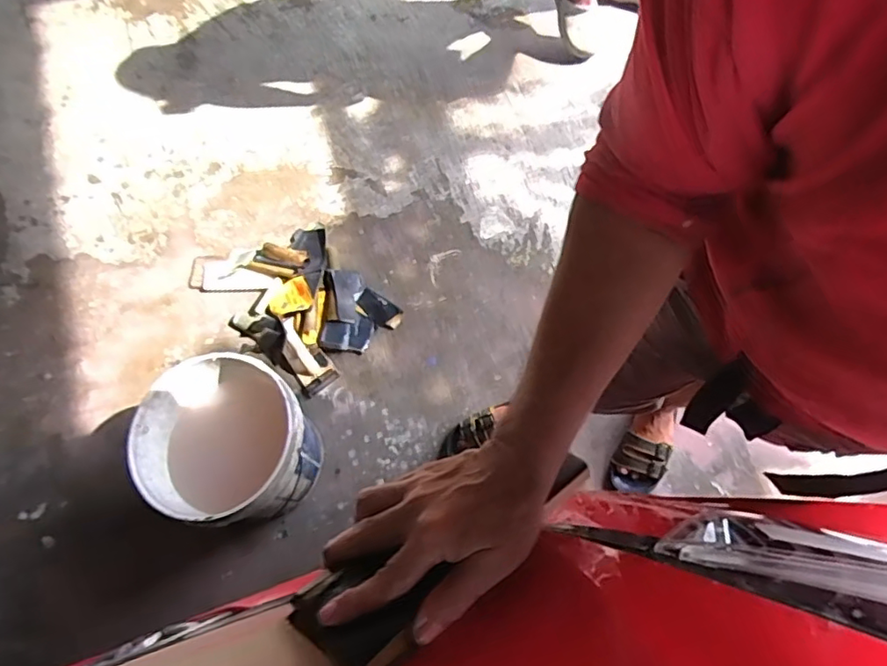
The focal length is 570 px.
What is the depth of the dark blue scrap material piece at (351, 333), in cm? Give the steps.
Opposite edges: (321, 332), (375, 332)
Actual span ≈ 13.3 cm
Apparent span = 375 - 321 = 54 px
Depth = focal length * actual span / apparent span = 570 * 13.3 / 54 = 140.4 cm
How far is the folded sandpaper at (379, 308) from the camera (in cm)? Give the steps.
Opposite edges: (358, 296), (400, 324)
Actual span ≈ 12.5 cm
Apparent span = sqrt((400 - 358)^2 + (324 - 296)^2) = 50 px
Depth = focal length * actual span / apparent span = 570 * 12.5 / 50 = 142.5 cm
